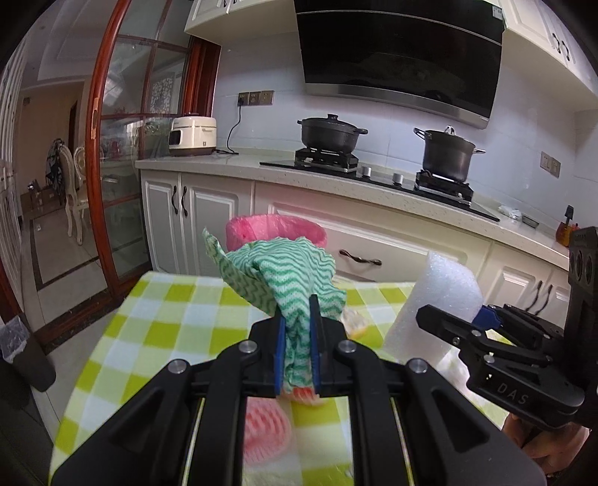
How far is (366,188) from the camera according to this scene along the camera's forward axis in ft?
1.82

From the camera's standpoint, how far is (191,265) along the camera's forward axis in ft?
3.33

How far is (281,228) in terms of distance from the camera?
683 mm

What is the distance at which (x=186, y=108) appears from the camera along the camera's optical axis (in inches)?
47.69

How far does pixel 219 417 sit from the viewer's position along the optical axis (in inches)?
1.80

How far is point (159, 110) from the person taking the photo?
3.531ft

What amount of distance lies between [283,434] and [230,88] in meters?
1.65

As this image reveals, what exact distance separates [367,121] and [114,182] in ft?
4.66

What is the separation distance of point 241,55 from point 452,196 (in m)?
1.47

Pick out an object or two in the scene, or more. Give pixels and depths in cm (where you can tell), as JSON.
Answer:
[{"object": "glass door", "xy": [120, 168]}, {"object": "foam block", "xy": [434, 303], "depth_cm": 14.5}, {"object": "checked table", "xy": [157, 322], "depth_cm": 32.5}, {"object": "green-and-white zigzag cloth", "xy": [288, 277], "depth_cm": 11.4}, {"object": "drawer handle", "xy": [360, 259], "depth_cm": 63.8}, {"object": "pink-lined trash bin", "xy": [275, 232]}]

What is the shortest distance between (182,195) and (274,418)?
927 mm

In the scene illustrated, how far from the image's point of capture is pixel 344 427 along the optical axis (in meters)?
0.21

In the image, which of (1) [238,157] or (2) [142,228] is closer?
(1) [238,157]

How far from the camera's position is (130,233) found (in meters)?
1.18

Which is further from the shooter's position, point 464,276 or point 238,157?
point 238,157

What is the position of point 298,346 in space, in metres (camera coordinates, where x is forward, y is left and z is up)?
(0.108, 0.000, -0.050)

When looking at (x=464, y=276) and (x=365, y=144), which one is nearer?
(x=464, y=276)

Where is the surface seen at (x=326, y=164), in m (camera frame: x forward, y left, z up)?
(0.816, -0.104, 0.304)
